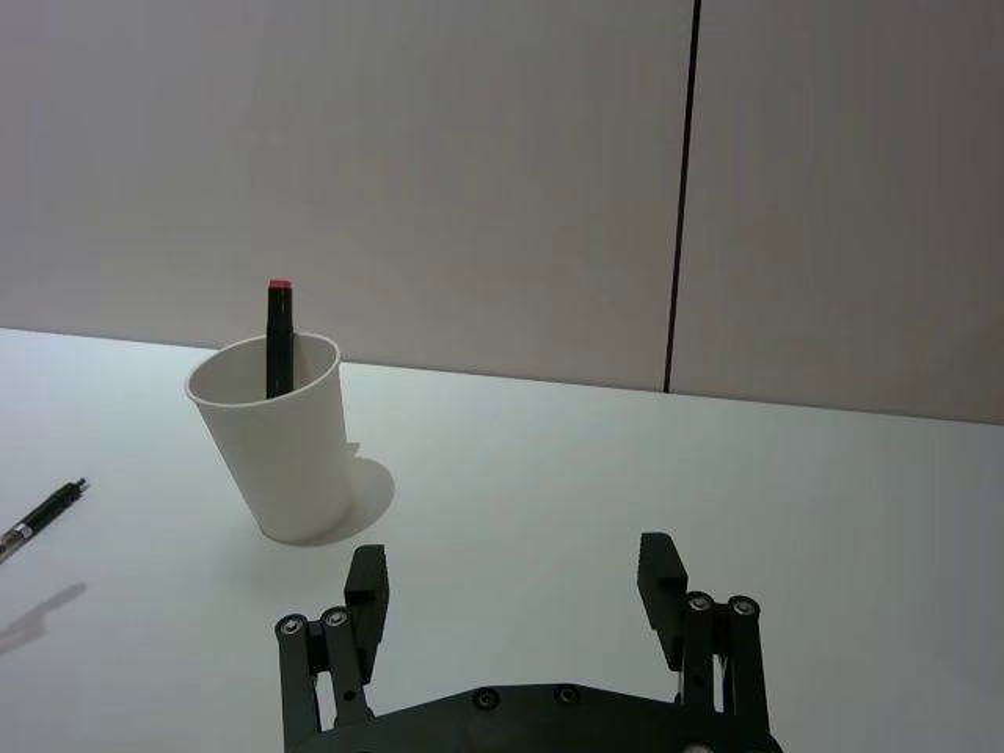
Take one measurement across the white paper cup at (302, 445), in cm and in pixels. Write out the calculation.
True size ≈ 13.0 cm
Edge pixels: (246, 341), (341, 516)
Size in the image = √((341 - 246)² + (516 - 341)²) = 199 px
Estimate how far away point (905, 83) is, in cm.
37.2
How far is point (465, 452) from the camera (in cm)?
47.4
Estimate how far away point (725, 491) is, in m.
0.424
